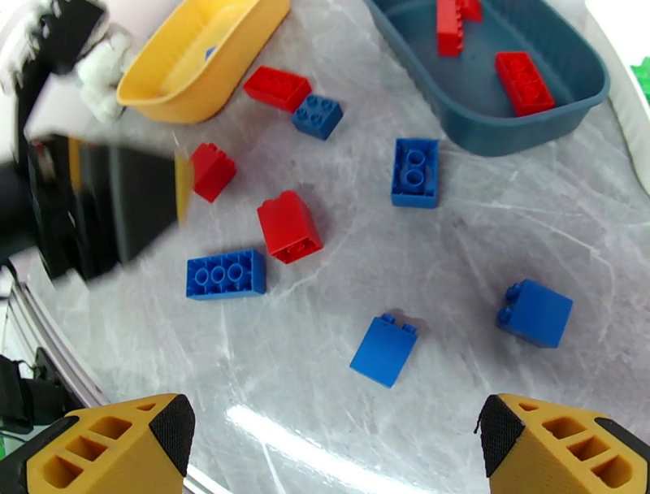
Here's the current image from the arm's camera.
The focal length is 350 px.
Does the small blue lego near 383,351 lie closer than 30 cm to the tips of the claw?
Yes.
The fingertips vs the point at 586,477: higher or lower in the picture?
Higher.
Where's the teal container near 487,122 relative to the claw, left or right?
Right.
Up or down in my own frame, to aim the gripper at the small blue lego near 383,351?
Down.
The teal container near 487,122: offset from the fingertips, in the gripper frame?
Right 9.1 cm / up 6.9 cm / forward 14.0 cm.
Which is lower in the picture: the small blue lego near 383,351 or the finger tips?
The finger tips.
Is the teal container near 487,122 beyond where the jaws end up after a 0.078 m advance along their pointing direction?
Yes.
